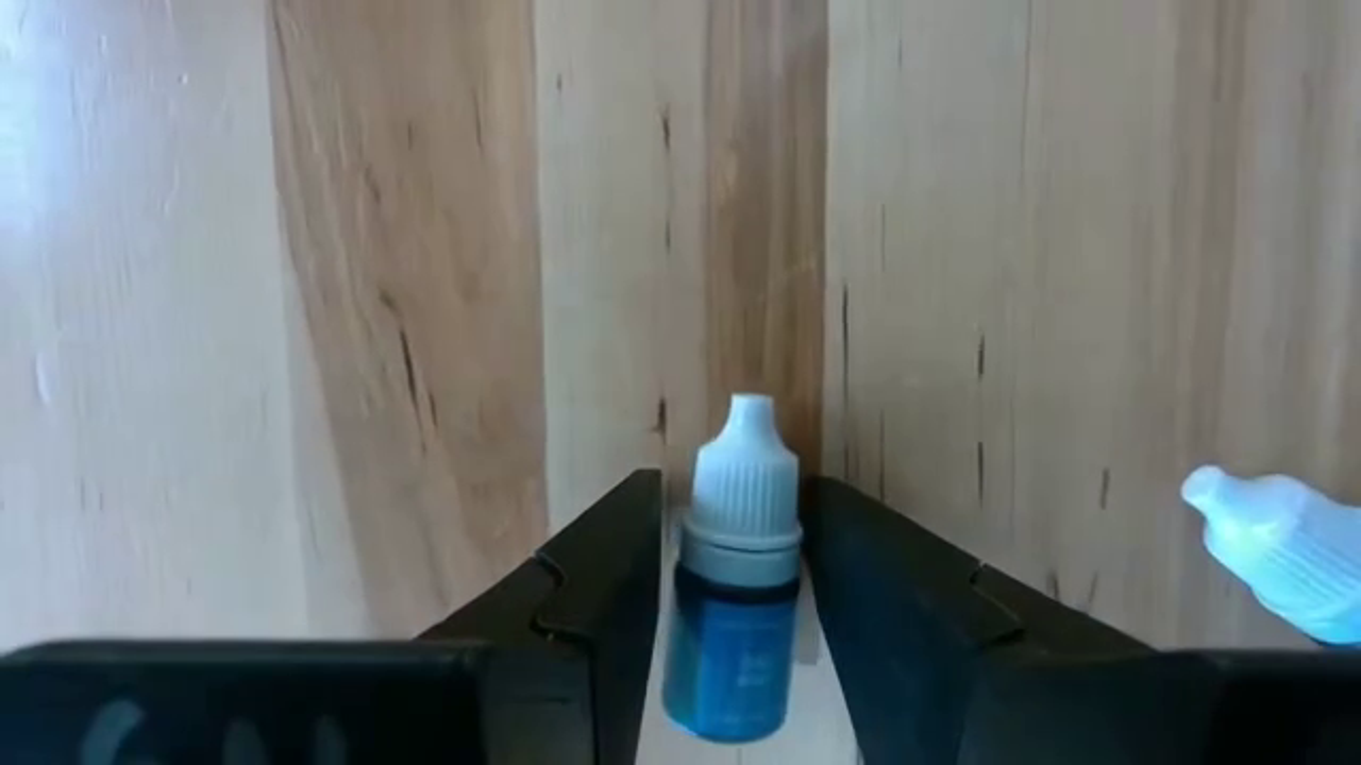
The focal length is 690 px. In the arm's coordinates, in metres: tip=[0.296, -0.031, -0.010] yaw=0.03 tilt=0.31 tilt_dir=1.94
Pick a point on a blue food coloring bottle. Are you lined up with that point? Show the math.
Blue food coloring bottle: pixel (732, 606)
Where the gripper would land: (749, 509)
Offset right in the picture ≈ -0.002 m
Offset up in the picture ≈ -0.007 m
Picture right, in the arm's axes = (cos(yaw), sin(yaw)) = (cos(0.03), sin(0.03)) = (1.000, 0.030)
Picture up, in the arm's axes = (-sin(yaw), cos(yaw)) = (-0.030, 1.000)
Move = offset right × picture right + offset up × picture up = -0.002 × (1.000, 0.030) + (-0.007) × (-0.030, 1.000) = (-0.002, -0.007) m
Target = tip + move = (0.296, -0.031) + (-0.002, -0.007) = (0.294, -0.038) m
Distance to move = √((-0.002)² + (-0.007)²) = 0.007 m
Lined up (within 0.02 m)? 0.007 < 0.02, so yes
